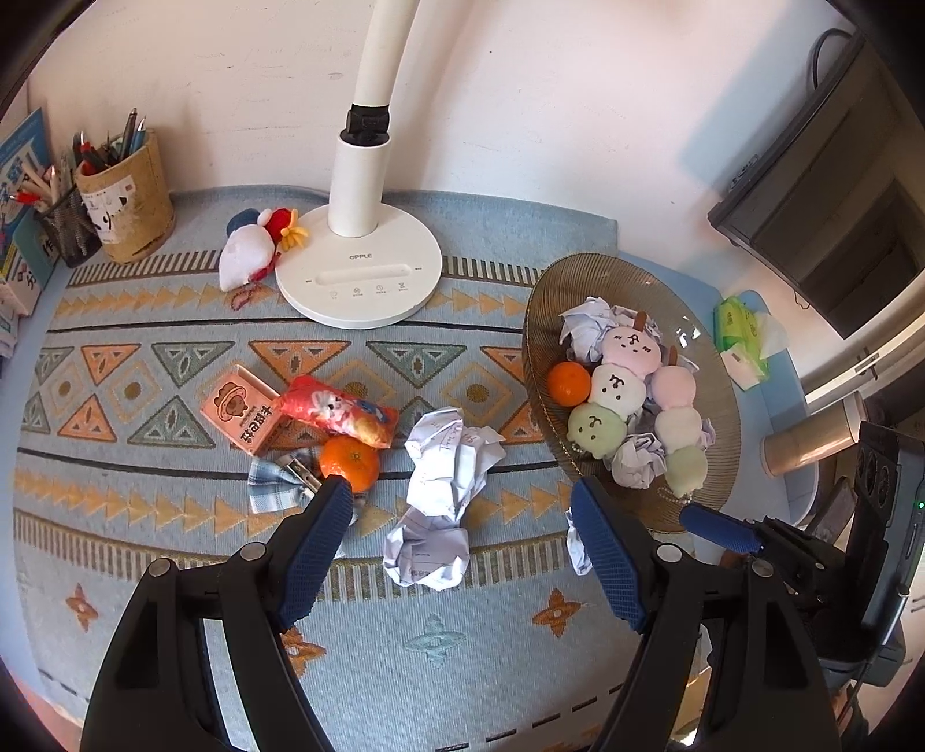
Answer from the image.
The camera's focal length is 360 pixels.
<question>Between saying the plaid bow clip is on the photo's right and saying it is on the photo's left, which is accurate, the second or the first?</question>
<answer>the second</answer>
<question>To keep the plaid bow clip in view, which half of the photo should you cover, the left or right?</question>
<answer>right</answer>
<question>If the items were listed from top to bottom as they appear in the image, would the white desk lamp come after the red snack packet at (339, 411)?</question>
<answer>no</answer>
